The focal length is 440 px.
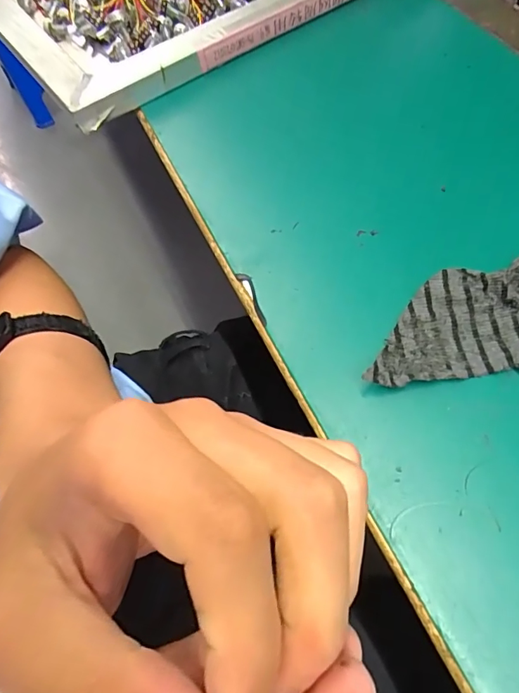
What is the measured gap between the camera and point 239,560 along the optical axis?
0.307 feet

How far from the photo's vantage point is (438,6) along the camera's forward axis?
380mm

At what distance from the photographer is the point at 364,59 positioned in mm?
414

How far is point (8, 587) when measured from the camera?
0.123 metres

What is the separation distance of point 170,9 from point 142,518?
1.402 ft

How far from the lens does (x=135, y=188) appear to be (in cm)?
141.7

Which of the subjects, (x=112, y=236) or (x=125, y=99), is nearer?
(x=125, y=99)

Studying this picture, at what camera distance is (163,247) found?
4.587ft

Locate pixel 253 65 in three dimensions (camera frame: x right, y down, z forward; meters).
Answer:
(-0.003, -0.314, 0.468)

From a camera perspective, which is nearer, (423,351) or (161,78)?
(423,351)

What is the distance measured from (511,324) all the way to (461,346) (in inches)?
1.22

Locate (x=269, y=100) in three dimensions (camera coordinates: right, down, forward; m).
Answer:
(0.016, -0.300, 0.510)

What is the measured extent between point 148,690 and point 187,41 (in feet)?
1.382

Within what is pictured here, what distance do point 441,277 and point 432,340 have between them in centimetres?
3.9

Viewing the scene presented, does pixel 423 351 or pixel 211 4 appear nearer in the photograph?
pixel 423 351

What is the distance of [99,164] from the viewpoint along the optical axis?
4.866 feet

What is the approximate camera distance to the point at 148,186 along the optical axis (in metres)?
1.374

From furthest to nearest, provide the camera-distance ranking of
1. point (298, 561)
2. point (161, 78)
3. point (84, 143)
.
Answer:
1. point (84, 143)
2. point (161, 78)
3. point (298, 561)

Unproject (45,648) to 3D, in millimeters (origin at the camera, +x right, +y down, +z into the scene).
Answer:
(-46, 67, 113)

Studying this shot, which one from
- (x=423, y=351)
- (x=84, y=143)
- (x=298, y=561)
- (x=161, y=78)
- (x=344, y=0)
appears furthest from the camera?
(x=84, y=143)

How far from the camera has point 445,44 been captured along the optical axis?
14.60 inches

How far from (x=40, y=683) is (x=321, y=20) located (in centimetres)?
48.3

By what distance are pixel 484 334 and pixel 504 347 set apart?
0.012 metres
